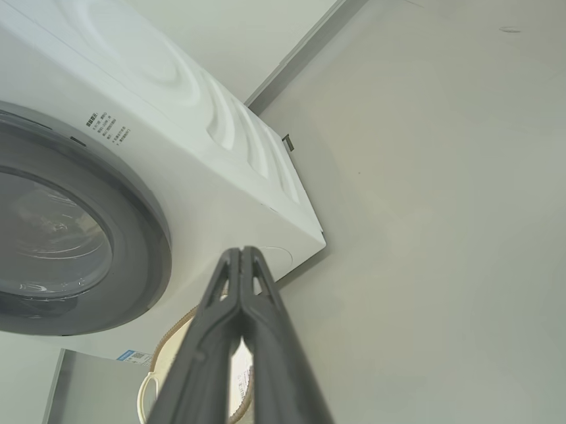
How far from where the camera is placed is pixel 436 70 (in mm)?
685

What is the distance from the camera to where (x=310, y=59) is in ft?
3.516

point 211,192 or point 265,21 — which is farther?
point 265,21

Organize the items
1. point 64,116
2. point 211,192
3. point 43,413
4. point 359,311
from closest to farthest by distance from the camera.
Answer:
point 64,116 < point 211,192 < point 359,311 < point 43,413

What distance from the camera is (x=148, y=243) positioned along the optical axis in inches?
18.02

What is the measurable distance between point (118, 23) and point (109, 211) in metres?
0.312

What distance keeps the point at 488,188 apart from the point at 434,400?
0.300 m

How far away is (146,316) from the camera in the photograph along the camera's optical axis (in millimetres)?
647

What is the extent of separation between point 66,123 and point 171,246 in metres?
0.244

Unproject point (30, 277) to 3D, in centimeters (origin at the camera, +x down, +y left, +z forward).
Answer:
(12.0, 45.8, 54.2)

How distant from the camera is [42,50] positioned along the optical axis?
304 mm

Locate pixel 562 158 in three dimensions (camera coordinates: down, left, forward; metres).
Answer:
(-0.070, -0.361, 0.462)

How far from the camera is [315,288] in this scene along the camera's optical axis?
62.5 cm

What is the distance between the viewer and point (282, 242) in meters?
0.581

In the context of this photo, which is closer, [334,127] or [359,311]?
[359,311]

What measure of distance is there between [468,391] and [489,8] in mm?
681

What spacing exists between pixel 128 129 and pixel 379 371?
0.471m

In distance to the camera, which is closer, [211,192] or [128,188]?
[128,188]

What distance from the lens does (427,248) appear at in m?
0.525

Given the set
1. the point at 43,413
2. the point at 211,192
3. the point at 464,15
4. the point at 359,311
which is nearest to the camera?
the point at 211,192

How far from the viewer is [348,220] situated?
2.139ft

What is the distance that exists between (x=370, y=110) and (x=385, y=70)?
0.112 m

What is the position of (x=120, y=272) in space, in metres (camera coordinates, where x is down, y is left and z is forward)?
(0.101, 0.270, 0.518)
